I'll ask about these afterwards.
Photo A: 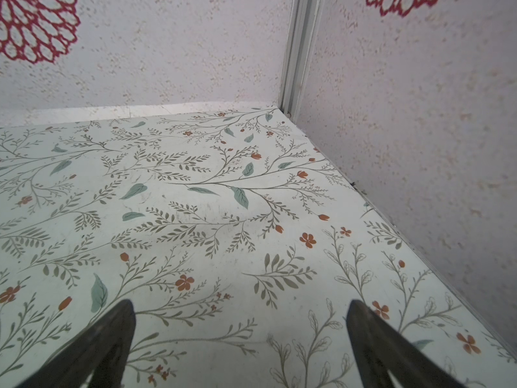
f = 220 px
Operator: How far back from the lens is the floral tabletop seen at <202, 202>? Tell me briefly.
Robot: About 265 millimeters.
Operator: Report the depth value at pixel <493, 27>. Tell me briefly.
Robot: Looks like 201 millimeters.
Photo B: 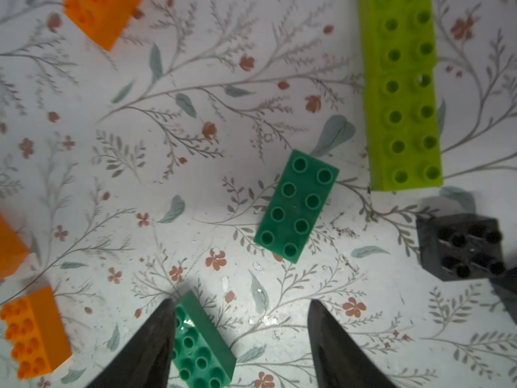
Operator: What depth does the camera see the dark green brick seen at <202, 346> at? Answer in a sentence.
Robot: It's 158 millimeters away.
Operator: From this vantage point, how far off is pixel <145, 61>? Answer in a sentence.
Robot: Pixel <145, 61> sits about 166 millimeters away.
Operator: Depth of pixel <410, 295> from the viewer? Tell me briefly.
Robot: 160 millimeters or so.
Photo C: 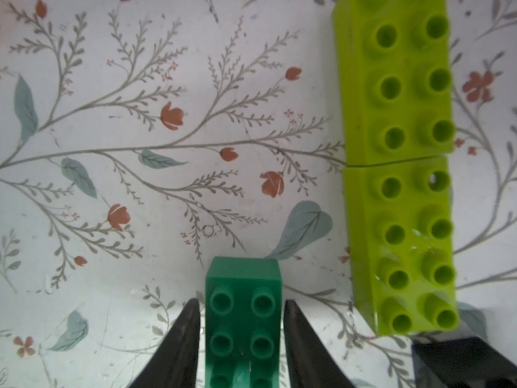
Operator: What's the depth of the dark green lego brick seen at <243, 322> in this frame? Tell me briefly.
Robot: 83 millimeters or so.
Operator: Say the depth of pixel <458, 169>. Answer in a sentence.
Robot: That's 106 millimeters.
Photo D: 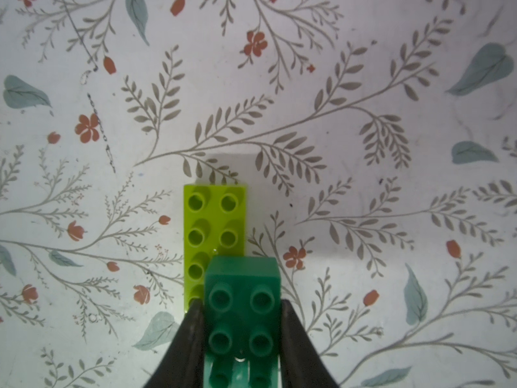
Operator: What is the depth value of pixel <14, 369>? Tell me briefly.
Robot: 139 millimeters or so.
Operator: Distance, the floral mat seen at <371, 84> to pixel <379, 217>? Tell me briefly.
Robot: Around 69 millimeters, point to point.
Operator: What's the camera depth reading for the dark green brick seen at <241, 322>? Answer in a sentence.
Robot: It's about 85 millimeters away.
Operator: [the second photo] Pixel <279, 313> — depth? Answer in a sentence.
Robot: It's about 170 millimeters away.
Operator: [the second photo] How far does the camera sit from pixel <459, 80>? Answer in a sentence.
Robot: I'd say 149 millimeters.
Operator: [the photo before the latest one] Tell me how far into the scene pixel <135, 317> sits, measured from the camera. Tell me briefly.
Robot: Maybe 110 millimeters.
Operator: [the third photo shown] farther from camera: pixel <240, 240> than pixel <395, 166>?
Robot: yep
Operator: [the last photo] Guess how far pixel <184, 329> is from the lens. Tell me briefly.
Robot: Depth: 75 millimeters.
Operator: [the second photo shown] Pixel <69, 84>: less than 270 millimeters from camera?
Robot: yep
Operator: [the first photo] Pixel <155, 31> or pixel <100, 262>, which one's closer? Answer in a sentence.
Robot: Pixel <100, 262> sits closer.
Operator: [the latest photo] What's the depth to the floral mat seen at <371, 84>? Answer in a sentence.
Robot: It's about 122 millimeters away.
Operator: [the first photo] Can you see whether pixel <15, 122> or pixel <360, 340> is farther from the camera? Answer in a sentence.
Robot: Pixel <15, 122> sits farther back.
